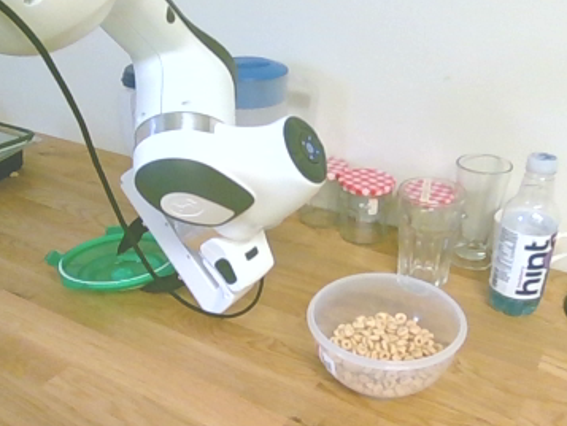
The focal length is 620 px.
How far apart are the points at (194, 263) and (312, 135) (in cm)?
21.9
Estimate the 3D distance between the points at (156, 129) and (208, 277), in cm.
22.3
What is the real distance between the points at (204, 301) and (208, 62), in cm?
28.3
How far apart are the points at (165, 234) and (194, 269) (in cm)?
5.3
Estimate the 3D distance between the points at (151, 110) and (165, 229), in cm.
19.6
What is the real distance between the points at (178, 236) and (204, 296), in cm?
7.8
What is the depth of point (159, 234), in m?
0.73
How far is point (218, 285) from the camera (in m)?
0.71
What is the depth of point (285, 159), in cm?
55.8
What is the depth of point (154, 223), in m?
0.73
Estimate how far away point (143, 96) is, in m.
0.57
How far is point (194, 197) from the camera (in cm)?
54.8
